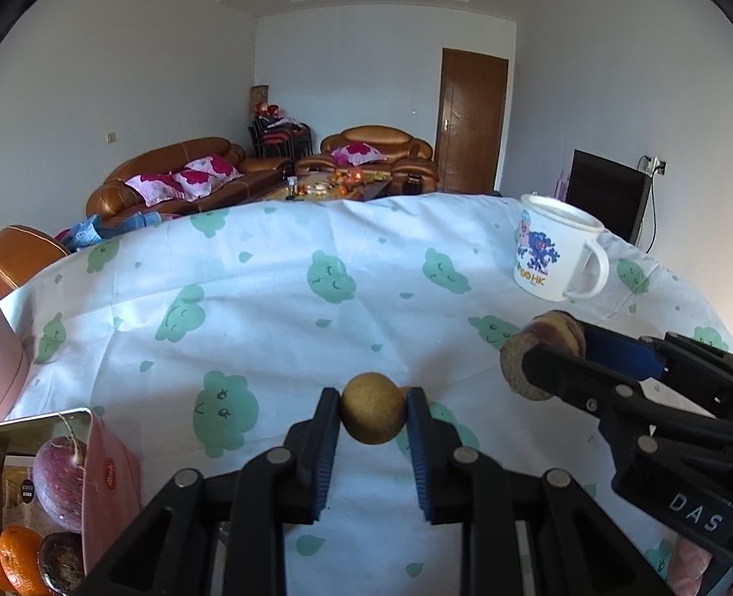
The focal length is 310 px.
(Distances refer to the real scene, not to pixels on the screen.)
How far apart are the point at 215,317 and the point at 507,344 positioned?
0.742 ft

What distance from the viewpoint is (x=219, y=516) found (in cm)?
5.9

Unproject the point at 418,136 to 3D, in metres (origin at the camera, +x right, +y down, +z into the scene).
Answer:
(0.675, -2.156, 3.693)

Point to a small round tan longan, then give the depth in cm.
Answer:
(371, 413), 10.3 cm

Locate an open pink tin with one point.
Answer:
(111,484)

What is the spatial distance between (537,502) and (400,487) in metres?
0.094

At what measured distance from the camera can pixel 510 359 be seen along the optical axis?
0.417 ft

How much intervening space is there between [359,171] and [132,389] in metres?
2.037

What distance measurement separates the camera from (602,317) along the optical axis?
0.887ft

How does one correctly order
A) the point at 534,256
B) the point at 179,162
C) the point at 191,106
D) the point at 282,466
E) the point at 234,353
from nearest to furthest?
the point at 282,466, the point at 234,353, the point at 534,256, the point at 179,162, the point at 191,106

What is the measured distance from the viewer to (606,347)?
0.116 metres

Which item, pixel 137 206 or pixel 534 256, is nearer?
pixel 534 256

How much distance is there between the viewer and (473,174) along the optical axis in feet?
12.660

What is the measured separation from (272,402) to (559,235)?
0.288m

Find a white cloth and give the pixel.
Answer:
(280,287)

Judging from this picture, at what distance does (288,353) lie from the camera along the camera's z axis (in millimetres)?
215

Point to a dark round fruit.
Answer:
(63, 563)

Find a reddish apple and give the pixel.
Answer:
(57, 484)

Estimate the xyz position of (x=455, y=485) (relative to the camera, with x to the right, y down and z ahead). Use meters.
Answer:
(0.023, 0.048, 0.067)

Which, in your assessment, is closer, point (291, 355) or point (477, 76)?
point (291, 355)

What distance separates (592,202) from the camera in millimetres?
1333

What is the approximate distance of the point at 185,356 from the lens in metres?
0.207
